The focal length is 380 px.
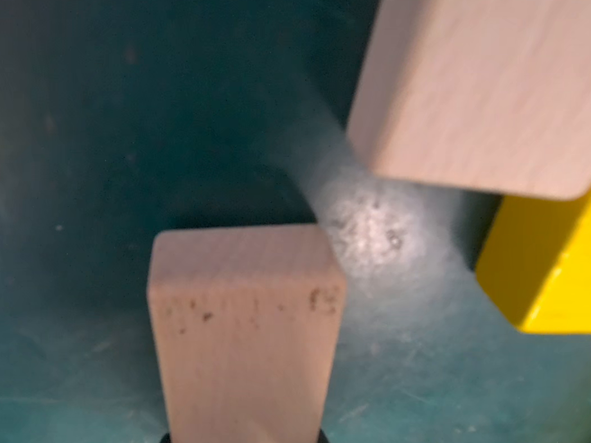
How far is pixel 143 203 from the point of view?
0.195ft

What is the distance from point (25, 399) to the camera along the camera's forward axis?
0.083 m

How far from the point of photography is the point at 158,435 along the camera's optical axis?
9.8 cm

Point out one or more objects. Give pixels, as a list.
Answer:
- smooth tan wooden bar (242, 336)

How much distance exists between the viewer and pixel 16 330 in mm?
70

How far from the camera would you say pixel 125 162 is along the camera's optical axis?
0.181ft

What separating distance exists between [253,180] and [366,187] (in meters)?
0.018

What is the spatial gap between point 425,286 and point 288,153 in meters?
0.038

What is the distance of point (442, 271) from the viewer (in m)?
0.075

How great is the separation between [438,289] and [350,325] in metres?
0.018

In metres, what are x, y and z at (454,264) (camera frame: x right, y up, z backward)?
(0.029, -0.007, -0.075)

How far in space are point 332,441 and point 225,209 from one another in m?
0.077

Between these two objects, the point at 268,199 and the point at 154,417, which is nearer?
the point at 268,199

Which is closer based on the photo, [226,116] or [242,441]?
[226,116]

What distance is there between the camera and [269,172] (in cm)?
6.0

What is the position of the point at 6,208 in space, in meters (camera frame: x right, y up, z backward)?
(-0.048, 0.002, -0.056)

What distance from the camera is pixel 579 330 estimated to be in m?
0.069

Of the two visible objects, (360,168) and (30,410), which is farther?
(30,410)
